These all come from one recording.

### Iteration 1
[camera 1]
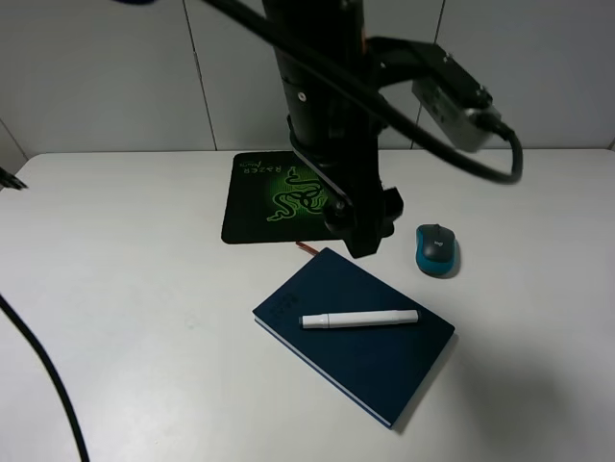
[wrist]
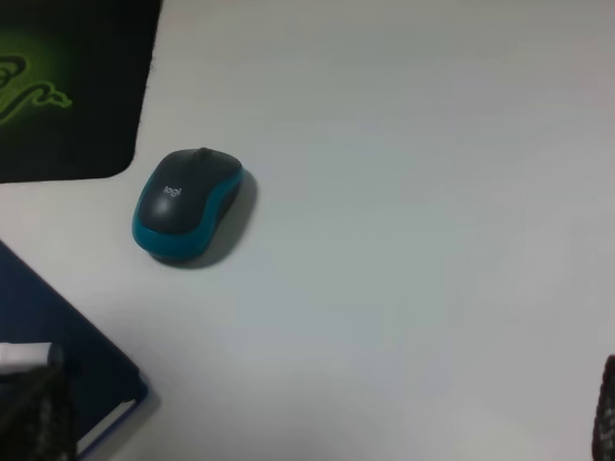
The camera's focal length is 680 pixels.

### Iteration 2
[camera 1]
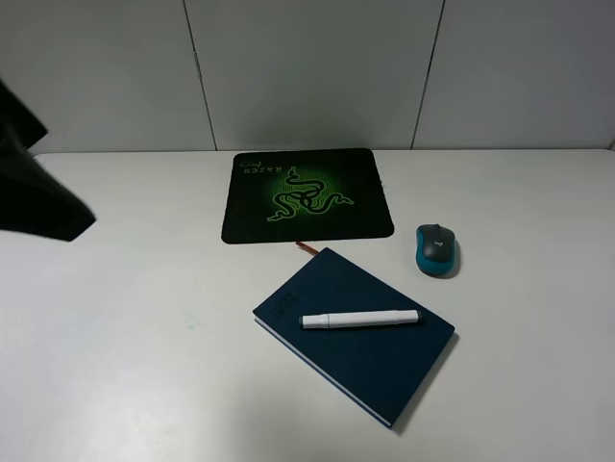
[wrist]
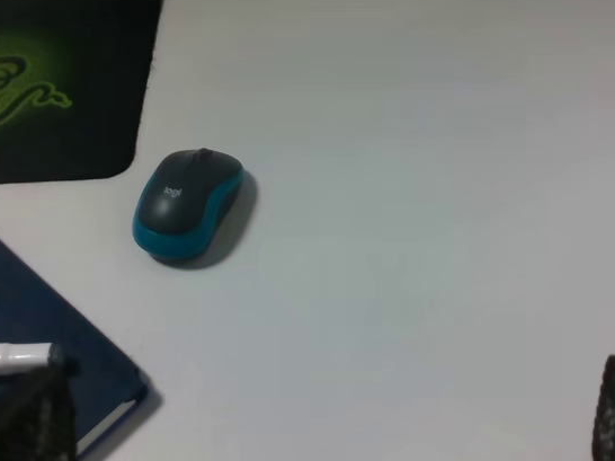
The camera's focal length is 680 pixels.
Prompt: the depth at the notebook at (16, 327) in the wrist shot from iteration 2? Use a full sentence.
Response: The range from the camera to the notebook at (16, 327) in the wrist shot from iteration 2 is 41.4 cm.

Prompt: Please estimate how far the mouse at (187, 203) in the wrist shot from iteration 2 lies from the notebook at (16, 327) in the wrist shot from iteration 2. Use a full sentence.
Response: From the mouse at (187, 203) in the wrist shot from iteration 2 to the notebook at (16, 327) in the wrist shot from iteration 2 it is 12.7 cm.

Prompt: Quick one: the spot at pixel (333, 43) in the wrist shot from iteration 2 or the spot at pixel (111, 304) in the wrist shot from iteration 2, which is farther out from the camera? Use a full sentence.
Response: Of the spot at pixel (111, 304) in the wrist shot from iteration 2 and the spot at pixel (333, 43) in the wrist shot from iteration 2, the one with the larger depth is the spot at pixel (333, 43) in the wrist shot from iteration 2.

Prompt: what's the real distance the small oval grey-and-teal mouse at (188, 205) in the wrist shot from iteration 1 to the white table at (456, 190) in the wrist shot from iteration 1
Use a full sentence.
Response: The small oval grey-and-teal mouse at (188, 205) in the wrist shot from iteration 1 and the white table at (456, 190) in the wrist shot from iteration 1 are 18.2 cm apart.

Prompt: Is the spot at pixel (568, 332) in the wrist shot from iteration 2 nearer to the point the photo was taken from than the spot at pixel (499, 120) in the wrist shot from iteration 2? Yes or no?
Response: yes

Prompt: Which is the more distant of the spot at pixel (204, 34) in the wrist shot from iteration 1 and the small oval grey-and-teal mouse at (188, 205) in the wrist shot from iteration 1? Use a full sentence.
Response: Comparing the small oval grey-and-teal mouse at (188, 205) in the wrist shot from iteration 1 and the spot at pixel (204, 34) in the wrist shot from iteration 1, the more distant object is the spot at pixel (204, 34) in the wrist shot from iteration 1.

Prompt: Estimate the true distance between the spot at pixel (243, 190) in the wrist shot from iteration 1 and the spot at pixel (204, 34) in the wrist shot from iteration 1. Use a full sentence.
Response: The straight-line distance between the spot at pixel (243, 190) in the wrist shot from iteration 1 and the spot at pixel (204, 34) in the wrist shot from iteration 1 is 17.6 cm.

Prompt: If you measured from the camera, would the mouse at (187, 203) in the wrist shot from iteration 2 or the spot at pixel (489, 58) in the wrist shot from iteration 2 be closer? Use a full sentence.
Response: Comparing the mouse at (187, 203) in the wrist shot from iteration 2 with the spot at pixel (489, 58) in the wrist shot from iteration 2, the nearer to the camera is the mouse at (187, 203) in the wrist shot from iteration 2.

